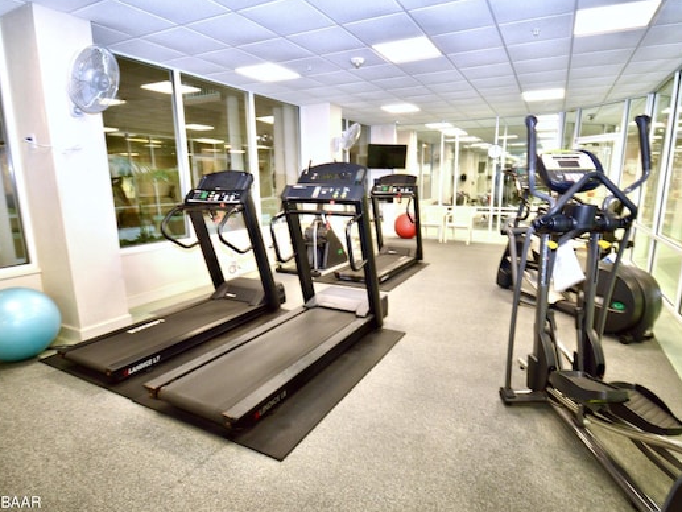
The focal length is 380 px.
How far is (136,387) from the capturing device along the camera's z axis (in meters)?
2.89

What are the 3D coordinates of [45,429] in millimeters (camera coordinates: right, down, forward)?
(-1822, 1076, 2457)

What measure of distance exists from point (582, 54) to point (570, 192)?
340 cm

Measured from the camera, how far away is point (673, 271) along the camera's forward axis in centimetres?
566

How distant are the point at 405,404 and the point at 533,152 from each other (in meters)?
1.79

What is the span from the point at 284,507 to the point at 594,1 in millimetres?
4198

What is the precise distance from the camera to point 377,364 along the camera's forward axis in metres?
3.13

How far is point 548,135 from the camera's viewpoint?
1098 centimetres

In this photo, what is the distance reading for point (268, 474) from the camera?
202cm

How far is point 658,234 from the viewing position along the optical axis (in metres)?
4.79

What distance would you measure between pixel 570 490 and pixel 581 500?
65 mm

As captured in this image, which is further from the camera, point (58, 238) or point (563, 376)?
point (58, 238)

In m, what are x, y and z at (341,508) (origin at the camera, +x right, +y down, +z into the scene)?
(0.01, 1.19, 1.78)

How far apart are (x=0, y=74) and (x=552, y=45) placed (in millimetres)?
5387

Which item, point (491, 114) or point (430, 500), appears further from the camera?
point (491, 114)

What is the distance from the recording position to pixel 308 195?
11.2 ft

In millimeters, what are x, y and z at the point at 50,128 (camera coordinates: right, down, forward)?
(-2496, -1100, 3425)

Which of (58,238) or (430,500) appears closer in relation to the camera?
(430,500)

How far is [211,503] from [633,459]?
2221 mm

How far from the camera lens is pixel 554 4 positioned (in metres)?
3.06

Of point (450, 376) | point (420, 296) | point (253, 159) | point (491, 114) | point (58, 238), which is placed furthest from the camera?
point (491, 114)

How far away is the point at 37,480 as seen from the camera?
2037mm

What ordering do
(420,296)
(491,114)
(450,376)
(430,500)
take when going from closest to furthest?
(430,500) < (450,376) < (420,296) < (491,114)
